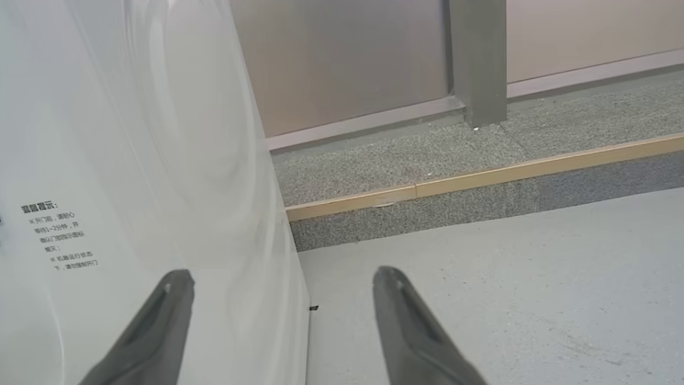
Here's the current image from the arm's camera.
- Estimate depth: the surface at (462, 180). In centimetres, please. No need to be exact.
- The depth is 97 centimetres.
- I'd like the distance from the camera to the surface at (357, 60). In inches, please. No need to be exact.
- It's about 46 inches away.
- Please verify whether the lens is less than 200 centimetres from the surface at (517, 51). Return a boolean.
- true
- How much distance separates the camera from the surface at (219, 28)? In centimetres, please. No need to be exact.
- Depth: 51 centimetres.
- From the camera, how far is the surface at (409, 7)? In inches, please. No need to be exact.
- Around 44 inches.
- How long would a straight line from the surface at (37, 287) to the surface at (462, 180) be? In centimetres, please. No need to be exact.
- approx 83 centimetres
